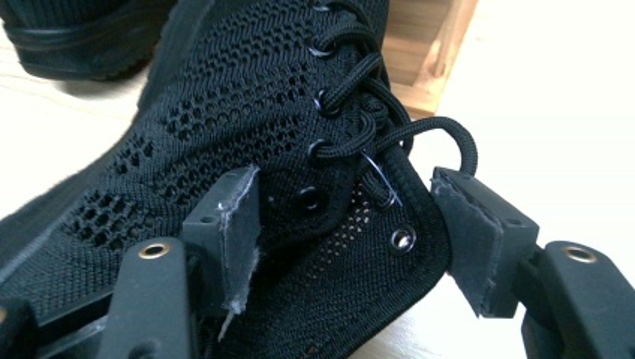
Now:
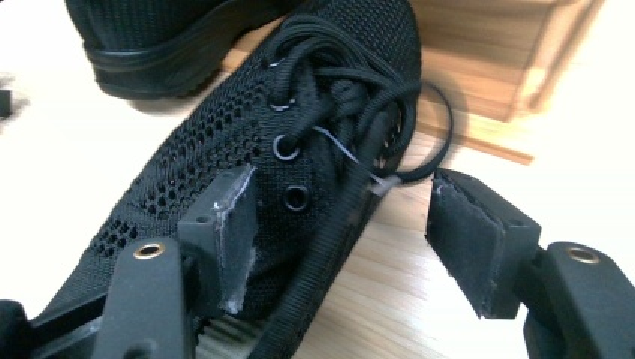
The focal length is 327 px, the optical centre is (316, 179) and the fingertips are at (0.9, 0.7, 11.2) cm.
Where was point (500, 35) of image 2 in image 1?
[412, 16]
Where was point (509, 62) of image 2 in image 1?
[418, 37]
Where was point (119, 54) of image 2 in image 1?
[40, 32]
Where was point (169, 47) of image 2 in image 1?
[95, 26]
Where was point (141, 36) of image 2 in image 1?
[63, 14]
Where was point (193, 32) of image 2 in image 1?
[121, 13]
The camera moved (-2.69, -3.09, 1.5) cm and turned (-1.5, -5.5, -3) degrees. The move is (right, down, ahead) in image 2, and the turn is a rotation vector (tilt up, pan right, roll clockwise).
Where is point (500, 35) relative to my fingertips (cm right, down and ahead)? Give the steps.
In image 1: (412, 16)
Lens distortion: small
With the camera's turn undone = (412, 16) rotated by (1.5, 5.5, 3) degrees = (458, 6)
Shift in x = 458 - 500 = -42 px
Pixels from centre = 458 - 316 = 142 px
Depth = (focal length × move right - pixels from centre × move ahead) / shift = (327 × (-2.69) - 142 × 1.5) / (-42) = (-879.63 - 213) / (-42) = -1092.63 / (-42) = 26.0 cm
Right of the camera ≈ 14.8 cm
Down from the camera ≈ -11.6 cm
Offset = (right, down, depth) - fingertips = (14.8, -11.6, 26.0) - (0.9, 0.7, 11.2) = (13.9, -12.3, 14.8) cm
If I closed now, would that point be between the fingertips? no
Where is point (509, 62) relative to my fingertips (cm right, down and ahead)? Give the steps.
In image 1: (418, 37)
Lens distortion: small
With the camera's turn undone = (418, 37) rotated by (1.5, 5.5, 3) degrees = (463, 28)
Shift in x = 463 - 509 = -46 px
Pixels from centre = 463 - 316 = 147 px
Depth = (focal length × move right - pixels from centre × move ahead) / shift = (327 × (-2.69) - 147 × 1.5) / (-46) = (-879.63 - 220.5) / (-46) = -1100.13 / (-46) = 23.9 cm
Right of the camera ≈ 14.3 cm
Down from the camera ≈ -8.7 cm
Offset = (right, down, depth) - fingertips = (14.3, -8.7, 23.9) - (0.9, 0.7, 11.2) = (13.4, -9.4, 12.7) cm
If I closed now, would that point be between the fingertips? no
